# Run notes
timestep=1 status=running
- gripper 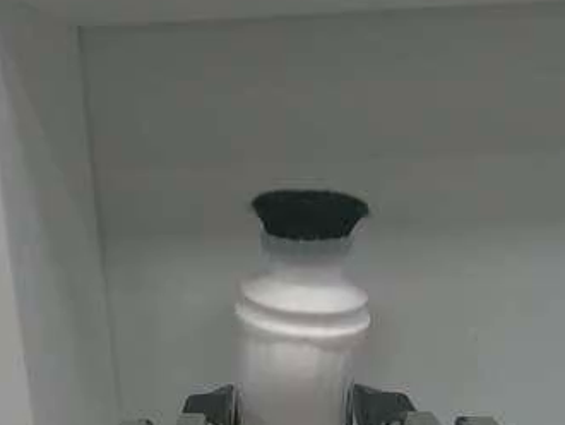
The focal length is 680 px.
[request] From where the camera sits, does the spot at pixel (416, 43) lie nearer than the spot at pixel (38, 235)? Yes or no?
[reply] no
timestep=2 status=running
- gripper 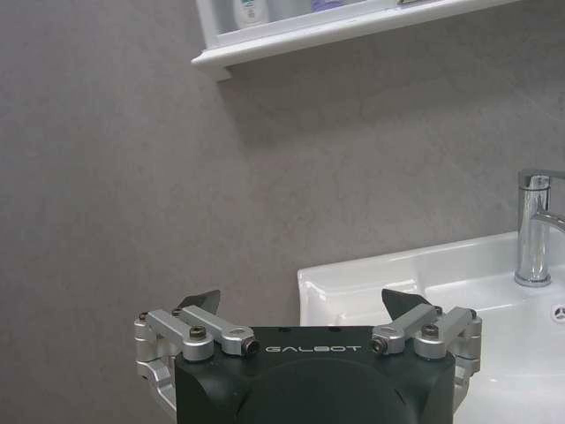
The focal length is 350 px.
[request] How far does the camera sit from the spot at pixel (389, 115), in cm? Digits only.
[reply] 60.3
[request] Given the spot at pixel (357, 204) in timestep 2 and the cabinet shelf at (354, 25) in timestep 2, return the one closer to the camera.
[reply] cabinet shelf at (354, 25) in timestep 2
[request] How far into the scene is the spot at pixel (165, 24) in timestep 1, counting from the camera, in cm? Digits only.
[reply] 24.6
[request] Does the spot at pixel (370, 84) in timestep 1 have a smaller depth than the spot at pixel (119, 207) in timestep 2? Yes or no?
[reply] yes
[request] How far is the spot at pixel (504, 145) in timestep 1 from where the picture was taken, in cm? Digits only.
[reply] 25.9
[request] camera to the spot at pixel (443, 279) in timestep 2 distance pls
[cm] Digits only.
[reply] 63.4
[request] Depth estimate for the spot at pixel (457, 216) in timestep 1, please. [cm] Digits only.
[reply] 26.3
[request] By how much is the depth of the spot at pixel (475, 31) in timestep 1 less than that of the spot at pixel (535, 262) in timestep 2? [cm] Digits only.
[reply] 31.8
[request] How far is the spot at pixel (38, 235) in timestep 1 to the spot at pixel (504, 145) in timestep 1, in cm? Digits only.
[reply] 17.2
